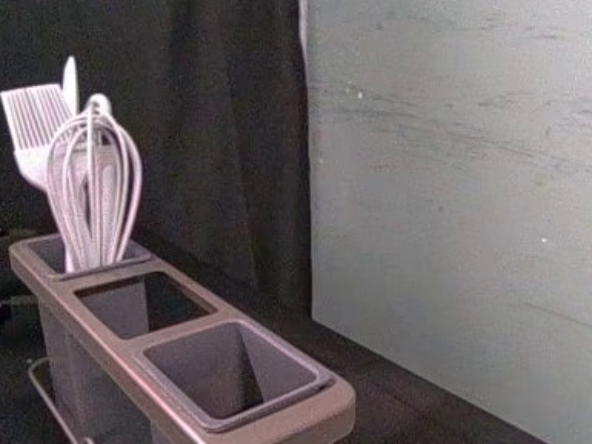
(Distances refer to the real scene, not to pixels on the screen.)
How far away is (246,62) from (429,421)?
67.6 centimetres

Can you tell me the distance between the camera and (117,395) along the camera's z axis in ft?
1.136

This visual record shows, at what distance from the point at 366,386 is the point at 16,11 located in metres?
0.677

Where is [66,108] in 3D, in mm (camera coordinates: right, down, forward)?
(-122, -61, 341)

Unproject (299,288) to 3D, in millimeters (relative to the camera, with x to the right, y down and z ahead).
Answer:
(8, 120, 1090)

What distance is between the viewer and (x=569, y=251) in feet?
2.294

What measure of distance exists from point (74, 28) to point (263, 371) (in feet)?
2.494

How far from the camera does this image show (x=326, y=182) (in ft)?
3.338

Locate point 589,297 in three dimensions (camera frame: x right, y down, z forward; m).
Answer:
(0.352, 0.090, 0.690)

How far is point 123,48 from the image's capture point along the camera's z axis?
0.914 meters

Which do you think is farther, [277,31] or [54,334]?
[277,31]

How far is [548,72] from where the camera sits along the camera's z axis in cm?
67.8

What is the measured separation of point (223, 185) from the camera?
1.033 meters

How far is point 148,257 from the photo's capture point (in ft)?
1.099

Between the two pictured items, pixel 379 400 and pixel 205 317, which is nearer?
pixel 205 317

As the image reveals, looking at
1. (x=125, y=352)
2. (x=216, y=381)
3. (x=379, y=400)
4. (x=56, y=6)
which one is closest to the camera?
(x=125, y=352)

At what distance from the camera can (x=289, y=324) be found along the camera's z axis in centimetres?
63.0

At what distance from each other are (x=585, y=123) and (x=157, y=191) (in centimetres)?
65.3

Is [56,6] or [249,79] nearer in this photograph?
[56,6]

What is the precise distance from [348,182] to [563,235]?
0.371m

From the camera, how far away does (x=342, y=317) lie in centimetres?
106.2

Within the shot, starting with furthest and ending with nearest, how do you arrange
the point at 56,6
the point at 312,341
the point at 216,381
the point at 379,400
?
the point at 56,6
the point at 312,341
the point at 379,400
the point at 216,381

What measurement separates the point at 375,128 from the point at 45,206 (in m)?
0.504
